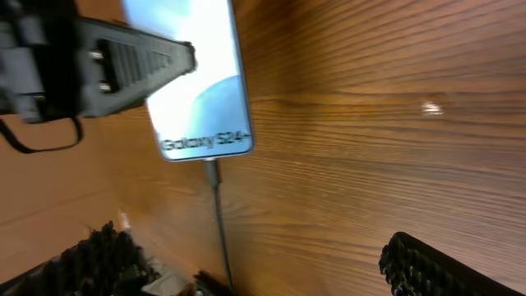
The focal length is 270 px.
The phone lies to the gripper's left.
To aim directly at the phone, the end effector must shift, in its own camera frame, up.
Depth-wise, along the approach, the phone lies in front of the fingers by 4.4 inches.
